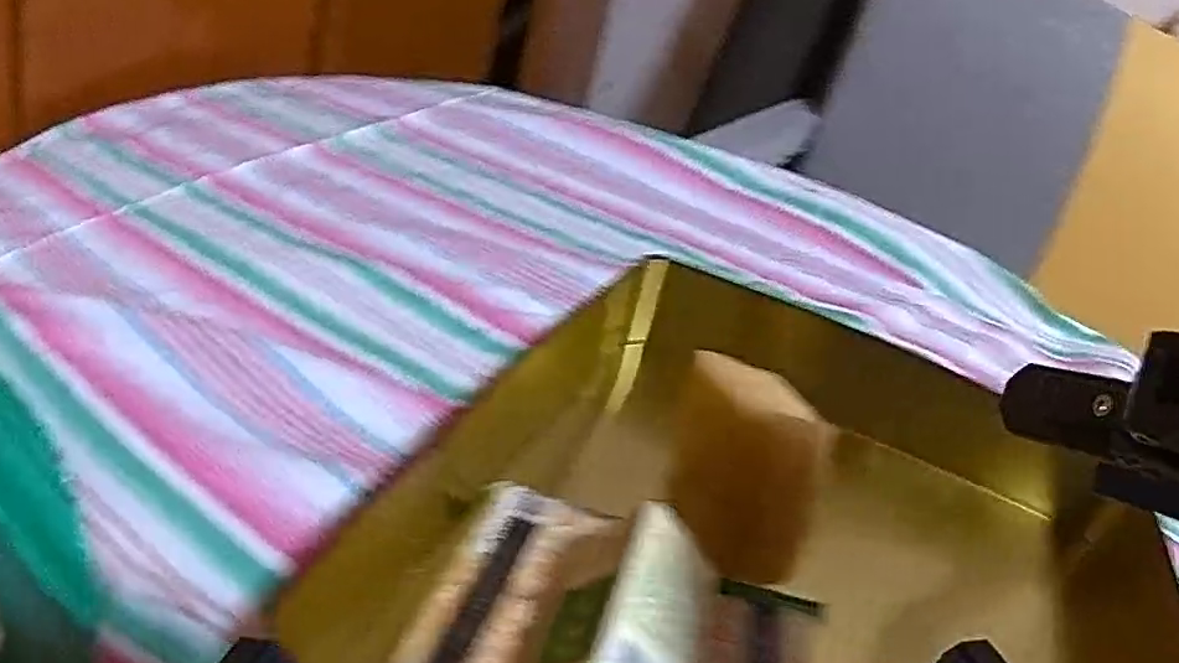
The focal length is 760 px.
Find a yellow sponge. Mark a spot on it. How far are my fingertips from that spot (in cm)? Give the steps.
Where the fingertips would meet: pixel (608, 619), depth ~ 13.1 cm
Yellow sponge: pixel (750, 456), depth ~ 25.3 cm
Forward = object depth - fingertip depth = 25.3 - 13.1 = 12.2 cm
Right of the fingertips ~ 4.7 cm
Down from the fingertips ~ -2.3 cm
Total distance = sqrt(forward**2 + right**2 + down**2) = sqrt(12.2**2 + 4.7**2 + (-2.3)**2) = 13.3 cm
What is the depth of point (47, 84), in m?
0.471
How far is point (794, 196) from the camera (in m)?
0.567
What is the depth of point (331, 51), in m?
0.782
